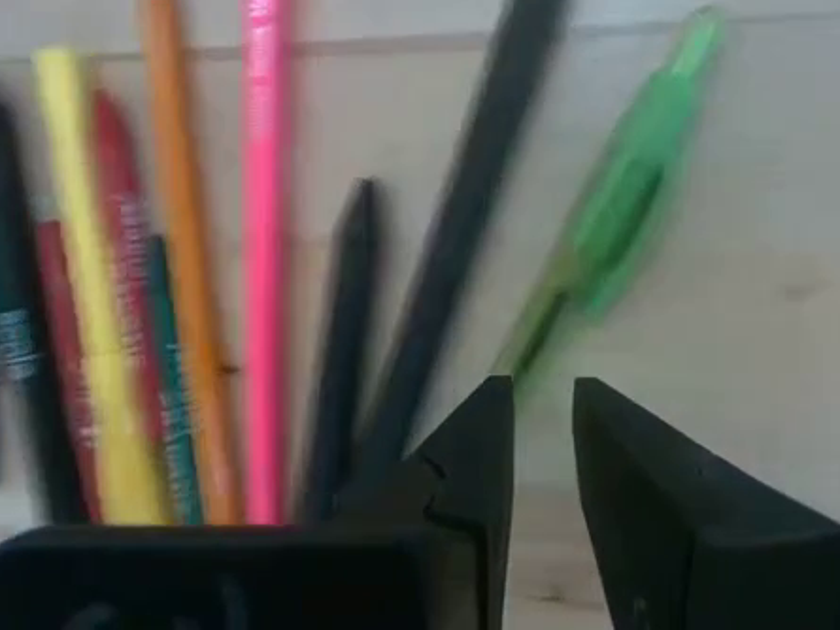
<question>Which border of the image, right or left, is farther from the pink pen at (265, 234)?</question>
<answer>right</answer>
<question>If the green pen at (625, 197) tows the pink pen at (265, 234) behind it, which way is the pair heading in the image, left or right?</question>
<answer>right</answer>
